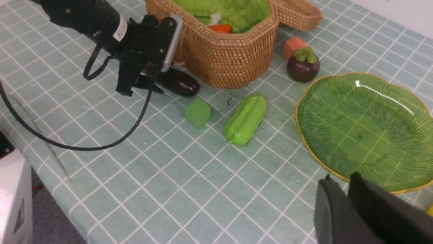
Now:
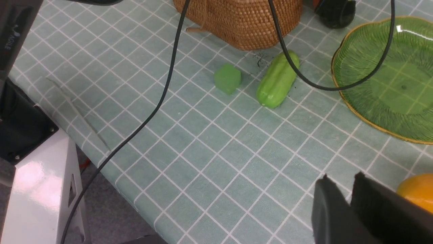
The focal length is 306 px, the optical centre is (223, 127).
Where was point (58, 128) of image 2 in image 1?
[14, 148]
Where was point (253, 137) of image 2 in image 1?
[218, 173]
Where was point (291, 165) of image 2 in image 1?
[252, 205]
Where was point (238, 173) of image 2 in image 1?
[200, 209]
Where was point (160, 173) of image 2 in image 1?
[119, 204]
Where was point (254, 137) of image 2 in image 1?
[219, 174]
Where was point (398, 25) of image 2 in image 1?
[357, 81]
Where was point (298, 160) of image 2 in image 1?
[260, 200]
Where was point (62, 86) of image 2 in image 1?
[25, 105]
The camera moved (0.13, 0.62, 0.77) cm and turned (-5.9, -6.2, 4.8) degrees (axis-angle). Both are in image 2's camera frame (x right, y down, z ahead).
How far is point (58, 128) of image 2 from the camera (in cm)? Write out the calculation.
Match in image 1: (14, 148)
Lens distortion: small
Without the rotation = (14, 148) rotated by (5.9, 6.2, -4.8) degrees = (61, 131)
Parallax in x = 61 − 58 = 3 px, too small to triangulate
Depth ≈ 57.1 cm
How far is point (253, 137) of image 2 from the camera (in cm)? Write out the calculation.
Match in image 1: (218, 173)
Lens distortion: small
Without the rotation = (218, 173) rotated by (5.9, 6.2, -4.8) degrees = (254, 140)
Parallax in y = 140 − 137 = 3 px, too small to triangulate
Depth ≈ 50.8 cm
